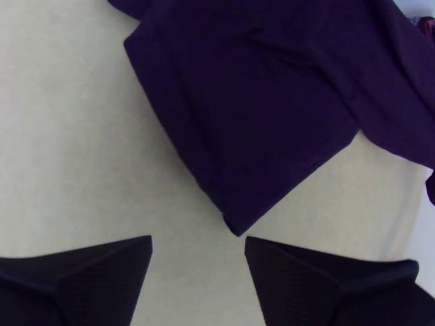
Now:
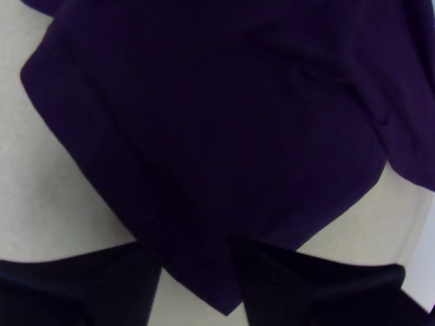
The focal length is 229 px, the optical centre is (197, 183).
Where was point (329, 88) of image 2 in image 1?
[301, 73]
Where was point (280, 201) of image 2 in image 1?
[269, 147]
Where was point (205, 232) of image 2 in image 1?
[218, 164]
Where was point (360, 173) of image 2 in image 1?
[333, 135]
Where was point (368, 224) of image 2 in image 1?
[351, 188]
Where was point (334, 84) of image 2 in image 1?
[306, 70]
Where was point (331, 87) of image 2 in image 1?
[304, 72]
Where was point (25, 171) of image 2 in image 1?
[96, 113]
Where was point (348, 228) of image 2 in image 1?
[331, 187]
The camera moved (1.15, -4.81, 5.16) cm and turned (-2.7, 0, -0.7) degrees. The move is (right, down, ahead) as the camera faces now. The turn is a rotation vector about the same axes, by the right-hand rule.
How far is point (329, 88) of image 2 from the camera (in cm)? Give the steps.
Same point in image 1: (301, 73)
Lens distortion: too large to triangulate
Depth by eye ≈ 12.7 cm
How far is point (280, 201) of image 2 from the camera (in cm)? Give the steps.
Same point in image 1: (269, 147)
Lens distortion: small
Corrected for the turn = (269, 147) rotated by (2.7, 0, 0.7) degrees = (270, 137)
Shift in y = 137 - 201 = -64 px
Pixels from centre = 137 - 183 = -46 px
Depth = (focal length * move down - pixels from centre * move ahead) / shift = (229 * (-4.81) - (-46) * 5.16) / (-64) = (-1101.49 - (-237.36)) / (-64) = -864.13 / (-64) = 13.5 cm
